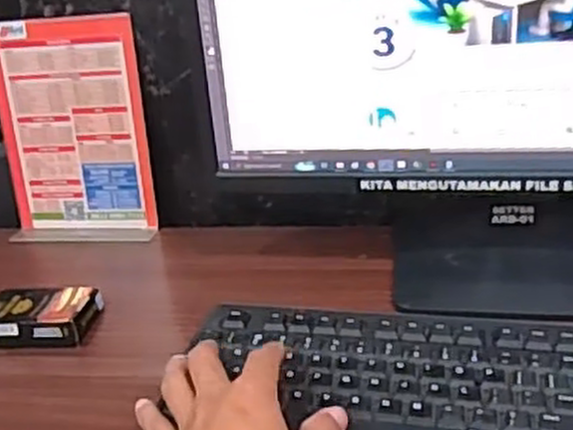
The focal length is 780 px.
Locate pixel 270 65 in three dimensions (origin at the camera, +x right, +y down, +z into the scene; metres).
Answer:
(-0.013, -0.117, 0.617)

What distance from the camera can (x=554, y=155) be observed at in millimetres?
598

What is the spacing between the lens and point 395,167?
0.629 metres

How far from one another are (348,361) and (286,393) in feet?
0.172

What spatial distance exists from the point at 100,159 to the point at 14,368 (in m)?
0.247

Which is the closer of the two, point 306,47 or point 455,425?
point 455,425

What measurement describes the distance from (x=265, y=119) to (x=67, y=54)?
235mm

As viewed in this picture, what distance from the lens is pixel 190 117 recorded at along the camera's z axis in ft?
2.519

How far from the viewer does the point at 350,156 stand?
0.633 meters

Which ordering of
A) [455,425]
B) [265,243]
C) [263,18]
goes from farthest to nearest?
1. [265,243]
2. [263,18]
3. [455,425]

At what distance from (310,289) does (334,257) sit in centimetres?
5.2

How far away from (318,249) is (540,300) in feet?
0.683

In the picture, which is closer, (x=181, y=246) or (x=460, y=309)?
(x=460, y=309)

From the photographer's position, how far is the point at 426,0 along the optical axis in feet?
1.866

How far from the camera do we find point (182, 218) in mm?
804

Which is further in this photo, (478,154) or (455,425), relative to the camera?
(478,154)

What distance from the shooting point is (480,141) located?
23.83 inches

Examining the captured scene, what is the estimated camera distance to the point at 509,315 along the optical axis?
59.0 centimetres

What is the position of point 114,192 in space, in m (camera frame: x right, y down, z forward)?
(-0.174, -0.023, 0.783)

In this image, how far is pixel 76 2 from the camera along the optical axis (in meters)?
0.730

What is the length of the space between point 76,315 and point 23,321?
0.140 feet

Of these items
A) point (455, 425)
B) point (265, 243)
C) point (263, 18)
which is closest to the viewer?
point (455, 425)

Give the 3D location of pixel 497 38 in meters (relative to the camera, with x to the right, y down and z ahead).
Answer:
(0.150, -0.126, 0.570)
